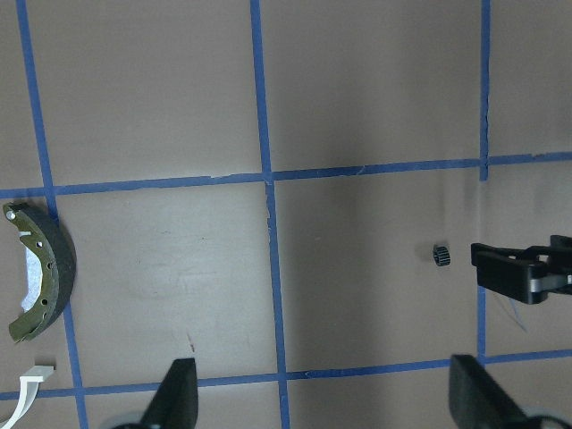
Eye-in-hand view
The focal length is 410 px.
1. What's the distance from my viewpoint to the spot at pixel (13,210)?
17.0 in.
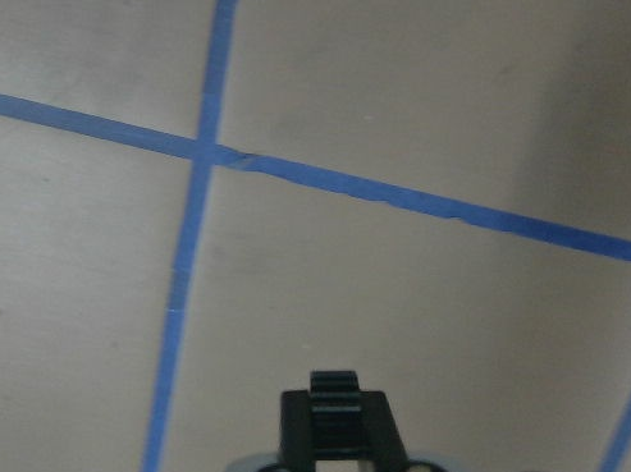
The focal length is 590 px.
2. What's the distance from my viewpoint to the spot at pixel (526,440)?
12.7 in.
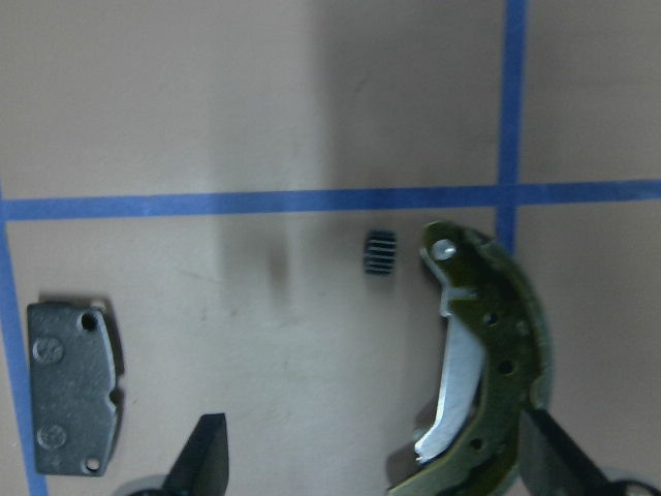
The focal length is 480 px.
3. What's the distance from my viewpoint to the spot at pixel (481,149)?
9.0 in.
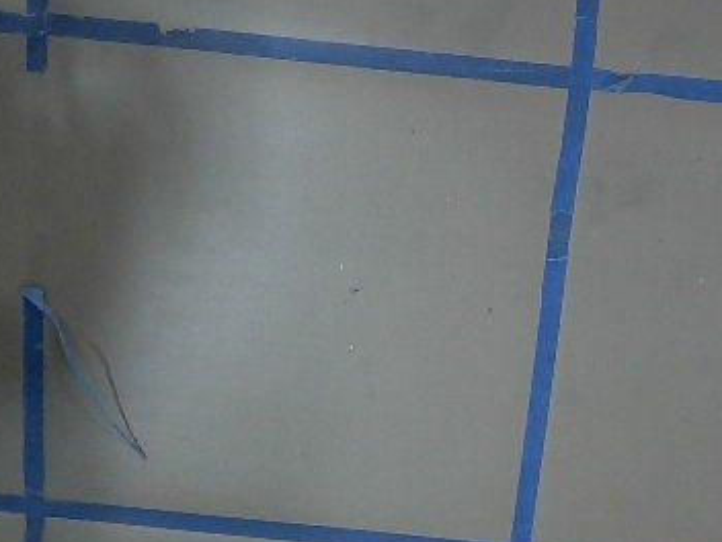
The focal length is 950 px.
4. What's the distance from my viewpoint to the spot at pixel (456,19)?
16.5 in.
